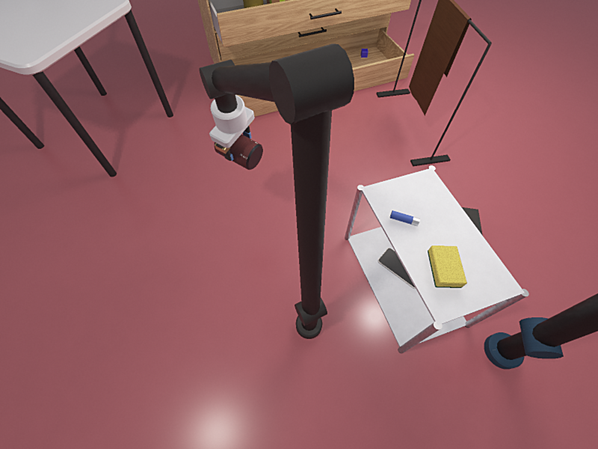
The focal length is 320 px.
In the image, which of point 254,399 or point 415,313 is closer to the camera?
point 254,399

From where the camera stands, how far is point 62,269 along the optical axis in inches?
40.47

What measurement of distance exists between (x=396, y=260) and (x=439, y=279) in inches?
13.62

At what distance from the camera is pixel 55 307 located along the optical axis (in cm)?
96.2

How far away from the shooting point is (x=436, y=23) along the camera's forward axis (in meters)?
1.095

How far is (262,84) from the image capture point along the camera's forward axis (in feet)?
1.205

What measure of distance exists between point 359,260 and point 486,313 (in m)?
0.379

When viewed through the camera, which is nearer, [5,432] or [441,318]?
[441,318]

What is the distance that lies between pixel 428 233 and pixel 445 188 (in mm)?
160

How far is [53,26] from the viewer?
0.948 m

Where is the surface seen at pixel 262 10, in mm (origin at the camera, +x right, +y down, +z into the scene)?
(-137, -810, 1192)

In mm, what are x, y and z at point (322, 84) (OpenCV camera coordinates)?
(21, -127, 286)

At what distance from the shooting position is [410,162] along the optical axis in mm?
1280

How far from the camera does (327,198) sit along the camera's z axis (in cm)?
118.5

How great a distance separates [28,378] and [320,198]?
993 mm

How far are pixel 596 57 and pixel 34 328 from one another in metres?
2.768

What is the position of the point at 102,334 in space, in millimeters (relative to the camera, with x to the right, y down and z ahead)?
(-575, 322, 921)

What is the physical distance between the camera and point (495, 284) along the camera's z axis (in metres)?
0.713

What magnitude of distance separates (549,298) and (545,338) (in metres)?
0.371

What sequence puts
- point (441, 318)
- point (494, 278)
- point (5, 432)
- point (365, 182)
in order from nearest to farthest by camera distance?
point (441, 318), point (494, 278), point (5, 432), point (365, 182)

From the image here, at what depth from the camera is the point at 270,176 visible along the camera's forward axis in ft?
4.067

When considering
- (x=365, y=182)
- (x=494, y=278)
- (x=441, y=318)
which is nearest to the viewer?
(x=441, y=318)

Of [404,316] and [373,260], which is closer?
[404,316]
